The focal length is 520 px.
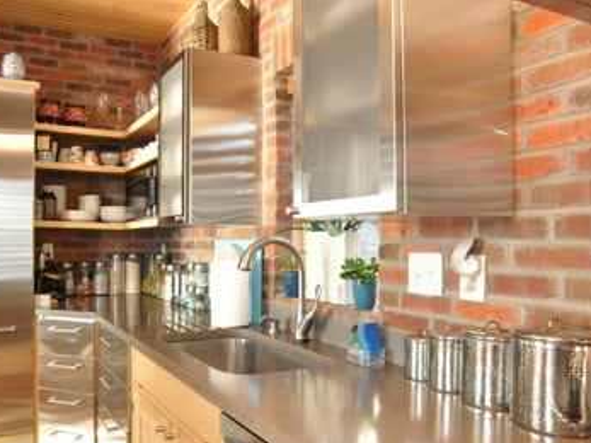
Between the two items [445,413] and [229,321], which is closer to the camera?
[445,413]

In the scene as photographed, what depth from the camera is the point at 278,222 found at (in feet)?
7.86

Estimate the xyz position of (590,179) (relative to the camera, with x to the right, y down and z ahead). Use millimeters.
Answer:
(636, -92, 1265)

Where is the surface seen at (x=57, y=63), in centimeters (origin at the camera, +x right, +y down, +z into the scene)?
(-164, -109, 340)

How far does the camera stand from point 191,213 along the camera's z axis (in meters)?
2.38

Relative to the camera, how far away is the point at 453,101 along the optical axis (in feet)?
4.45

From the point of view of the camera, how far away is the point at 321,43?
5.20 ft

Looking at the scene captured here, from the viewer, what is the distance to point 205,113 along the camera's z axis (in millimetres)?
2389

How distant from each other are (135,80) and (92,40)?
40cm

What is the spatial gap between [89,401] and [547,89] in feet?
8.16

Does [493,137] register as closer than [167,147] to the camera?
Yes

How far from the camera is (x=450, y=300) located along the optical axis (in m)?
1.59

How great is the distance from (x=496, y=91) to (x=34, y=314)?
252 cm

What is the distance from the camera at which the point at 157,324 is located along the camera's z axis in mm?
2313

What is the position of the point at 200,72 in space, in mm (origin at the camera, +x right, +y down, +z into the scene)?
(-447, -686, 2368)

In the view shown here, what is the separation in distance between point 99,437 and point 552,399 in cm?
226

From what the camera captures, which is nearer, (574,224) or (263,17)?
(574,224)

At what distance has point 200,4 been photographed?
2.86m

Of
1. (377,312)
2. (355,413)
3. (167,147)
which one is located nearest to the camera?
(355,413)

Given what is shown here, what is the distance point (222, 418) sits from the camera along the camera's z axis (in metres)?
1.30

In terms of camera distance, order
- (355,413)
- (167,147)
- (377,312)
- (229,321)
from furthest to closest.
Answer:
1. (167,147)
2. (229,321)
3. (377,312)
4. (355,413)

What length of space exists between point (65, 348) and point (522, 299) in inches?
90.0

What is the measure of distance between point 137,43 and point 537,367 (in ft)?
11.3
